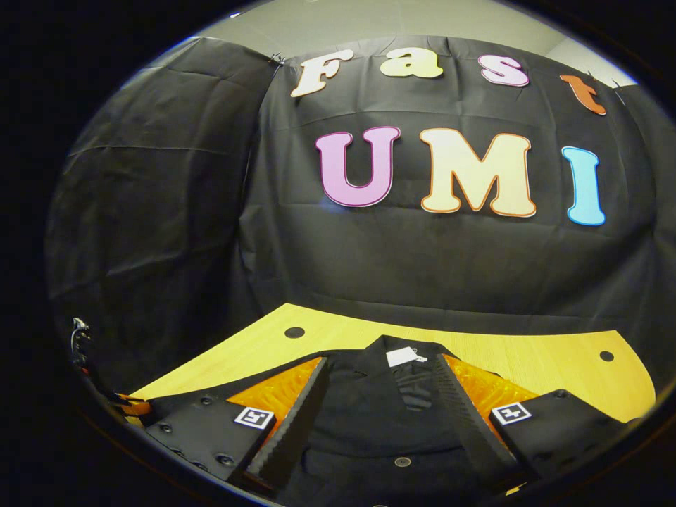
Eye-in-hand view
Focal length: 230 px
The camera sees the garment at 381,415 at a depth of 27.9 cm.
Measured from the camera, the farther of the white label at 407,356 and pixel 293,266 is pixel 293,266.
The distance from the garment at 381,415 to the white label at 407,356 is 18.6 cm.
